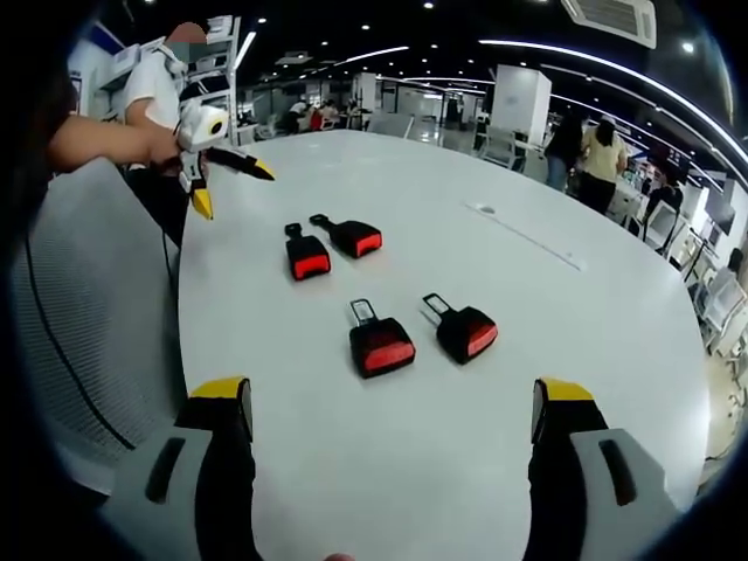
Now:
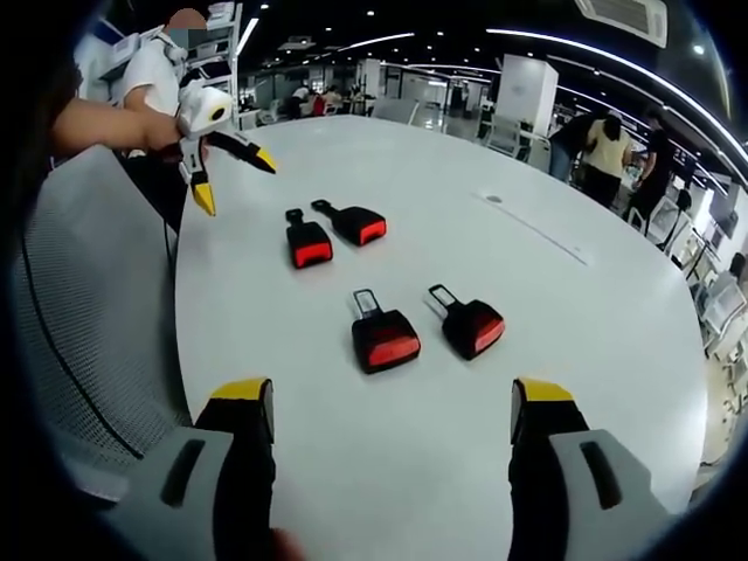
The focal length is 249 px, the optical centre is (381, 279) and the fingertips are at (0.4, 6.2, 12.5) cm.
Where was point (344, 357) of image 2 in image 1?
[341, 363]
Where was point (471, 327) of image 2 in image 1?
[464, 333]
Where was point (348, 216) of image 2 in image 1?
[345, 230]
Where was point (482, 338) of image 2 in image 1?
[474, 343]
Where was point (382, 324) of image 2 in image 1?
[378, 331]
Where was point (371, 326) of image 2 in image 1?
[367, 333]
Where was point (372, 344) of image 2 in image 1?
[368, 350]
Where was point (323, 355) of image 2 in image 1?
[321, 362]
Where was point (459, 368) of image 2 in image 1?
[454, 372]
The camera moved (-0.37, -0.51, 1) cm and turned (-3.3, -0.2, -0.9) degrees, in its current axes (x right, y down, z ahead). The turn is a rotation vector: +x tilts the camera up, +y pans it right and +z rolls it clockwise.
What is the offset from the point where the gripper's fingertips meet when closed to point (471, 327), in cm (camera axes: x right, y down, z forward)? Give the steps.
Match in image 1: (464, 333)
Lens distortion: small
With the camera's turn undone = (464, 333) rotated by (3.3, 0.2, 0.9) degrees = (463, 319)
Disparity in x = 463 - 471 = -8 px, too small to triangulate
Depth ~ 21.3 cm
Right of the camera ~ 8.2 cm
Down from the camera ~ 4.4 cm
Offset = (right, down, depth) - fingertips = (8.2, 4.4, 21.3) - (0.4, 6.2, 12.5) = (7.8, -1.8, 8.8) cm
Between the fingers? no
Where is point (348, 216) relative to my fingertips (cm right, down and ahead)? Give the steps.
Match in image 1: (345, 230)
Lens distortion: small
With the camera's turn undone = (345, 230) rotated by (3.3, 0.2, 0.9) degrees = (346, 214)
Disparity in x = 346 - 348 = -2 px, too small to triangulate
Depth ~ 33.9 cm
Right of the camera ~ -4.6 cm
Down from the camera ~ -8.8 cm
Offset = (right, down, depth) - fingertips = (-4.6, -8.8, 33.9) - (0.4, 6.2, 12.5) = (-5.0, -15.0, 21.4) cm
Between the fingers? no
